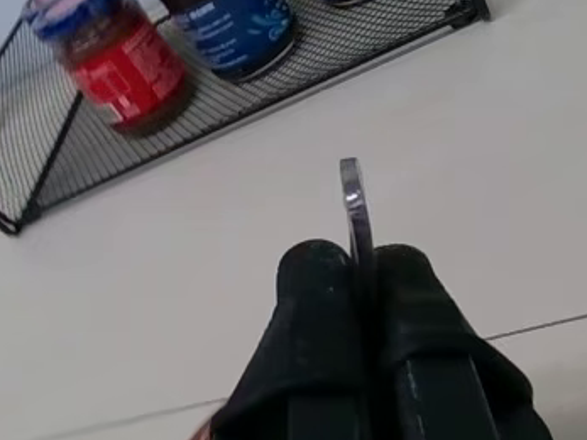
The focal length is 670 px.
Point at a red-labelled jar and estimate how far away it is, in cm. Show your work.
Location: (126, 68)
Edge pixels: (78, 85), (153, 28)
Span in pixels = √((153 - 78)² + (85 - 28)²) = 94 px
True span ≈ 5.2 cm
Distance from the camera = focal length × true span / span in pixels = 670 × 5.2 / 94 = 37.1 cm
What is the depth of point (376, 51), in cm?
31.1
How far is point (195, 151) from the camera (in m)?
0.353
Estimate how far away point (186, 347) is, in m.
0.258
